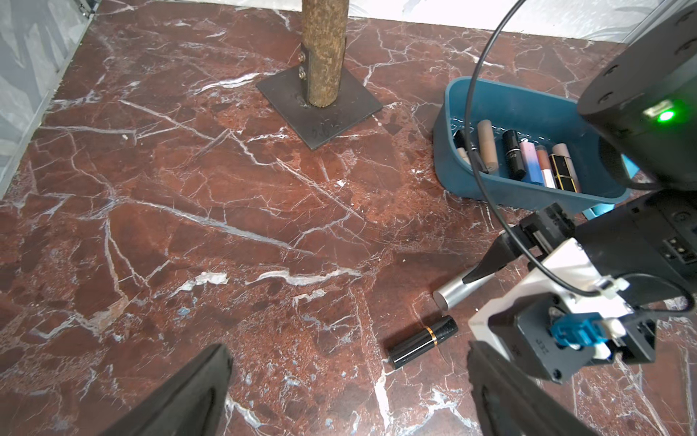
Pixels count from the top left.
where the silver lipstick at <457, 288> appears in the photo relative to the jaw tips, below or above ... above
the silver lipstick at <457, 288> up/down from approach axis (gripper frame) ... 10.0 cm down
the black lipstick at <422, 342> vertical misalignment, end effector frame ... 12.7 cm down
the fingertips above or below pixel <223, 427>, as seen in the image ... above
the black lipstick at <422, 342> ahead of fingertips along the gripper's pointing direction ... 10.2 cm
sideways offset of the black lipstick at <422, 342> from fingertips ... 7.5 cm right
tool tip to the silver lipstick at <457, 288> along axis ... 14.4 cm
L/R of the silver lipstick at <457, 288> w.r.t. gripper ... right
